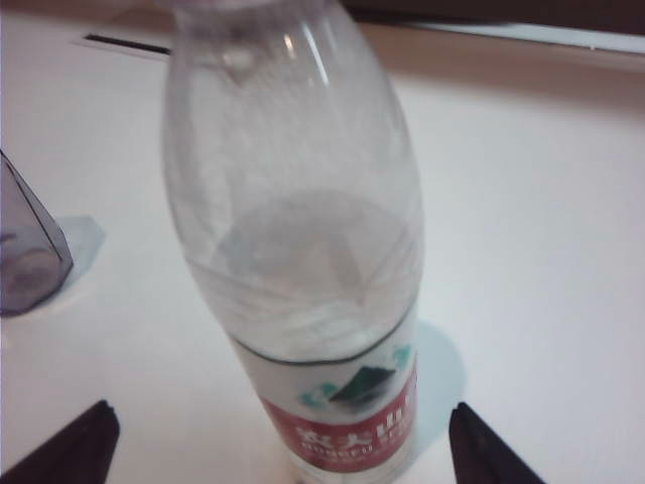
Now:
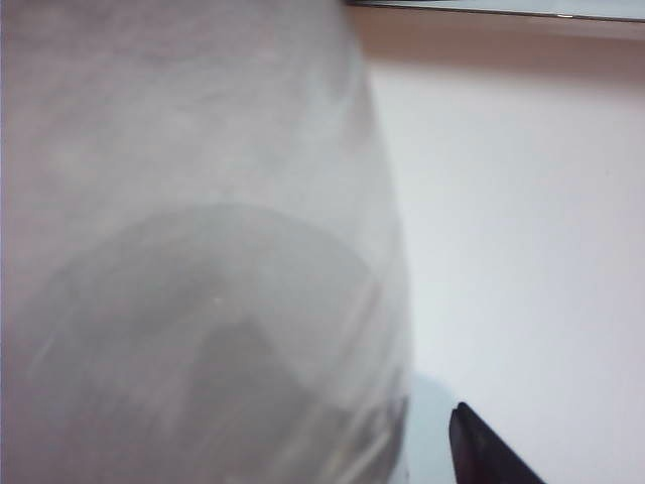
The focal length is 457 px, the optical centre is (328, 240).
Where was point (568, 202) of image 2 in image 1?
[577, 205]
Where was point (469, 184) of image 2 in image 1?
[497, 186]
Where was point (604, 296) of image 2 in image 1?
[597, 278]
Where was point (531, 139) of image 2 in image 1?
[551, 152]
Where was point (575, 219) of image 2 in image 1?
[581, 219]
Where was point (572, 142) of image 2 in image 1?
[585, 157]
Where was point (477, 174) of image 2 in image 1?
[504, 179]
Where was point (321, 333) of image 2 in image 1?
[376, 293]
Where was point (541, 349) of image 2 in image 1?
[544, 313]
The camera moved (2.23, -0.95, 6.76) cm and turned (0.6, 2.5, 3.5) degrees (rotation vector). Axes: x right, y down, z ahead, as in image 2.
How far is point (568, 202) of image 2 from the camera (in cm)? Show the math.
Same point in image 1: (577, 205)
Lens distortion: small
With the camera's turn undone = (577, 205) rotated by (-0.6, -2.5, -3.5) degrees = (549, 196)
Shift in x = 549 - 568 = -19 px
Pixels from centre = 549 - 328 = 221 px
Depth = (focal length × move right - pixels from centre × move ahead) / shift = (457 × 2.23 - 221 × 6.76) / (-19) = (1019.11 - 1493.96) / (-19) = -474.85 / (-19) = 25.0 cm
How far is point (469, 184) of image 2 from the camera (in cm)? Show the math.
Same point in image 1: (497, 186)
Lens distortion: small
With the camera's turn undone = (497, 186) rotated by (-0.6, -2.5, -3.5) degrees = (471, 182)
Shift in x = 471 - 469 = 2 px, too small to triangulate
Depth ≈ 26.3 cm
